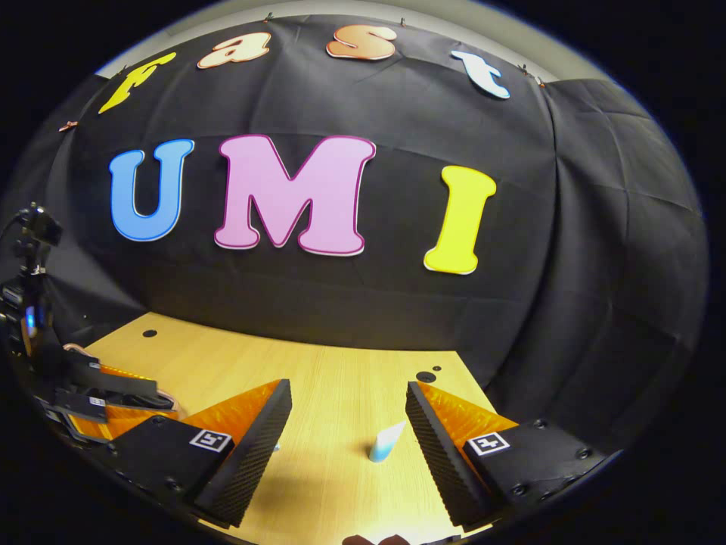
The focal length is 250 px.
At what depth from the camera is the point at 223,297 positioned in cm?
59.2

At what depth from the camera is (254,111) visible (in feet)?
1.35

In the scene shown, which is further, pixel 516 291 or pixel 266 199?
pixel 516 291

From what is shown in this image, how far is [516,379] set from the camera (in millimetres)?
630

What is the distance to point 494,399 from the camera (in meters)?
0.69

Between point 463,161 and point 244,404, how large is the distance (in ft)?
2.10

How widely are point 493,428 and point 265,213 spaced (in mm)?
562

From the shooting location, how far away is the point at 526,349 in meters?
0.64

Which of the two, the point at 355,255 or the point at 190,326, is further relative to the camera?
the point at 190,326

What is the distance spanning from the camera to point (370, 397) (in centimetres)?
47.9

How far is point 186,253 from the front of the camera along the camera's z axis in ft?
1.71

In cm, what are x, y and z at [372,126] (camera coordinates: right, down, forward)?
(2.8, -37.9, 45.7)

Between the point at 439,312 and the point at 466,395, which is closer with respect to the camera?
the point at 466,395

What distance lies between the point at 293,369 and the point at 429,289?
419 millimetres

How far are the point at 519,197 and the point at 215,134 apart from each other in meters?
0.81

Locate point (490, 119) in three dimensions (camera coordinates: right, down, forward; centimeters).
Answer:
(36.0, -47.9, 46.5)

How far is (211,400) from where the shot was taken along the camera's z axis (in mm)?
375
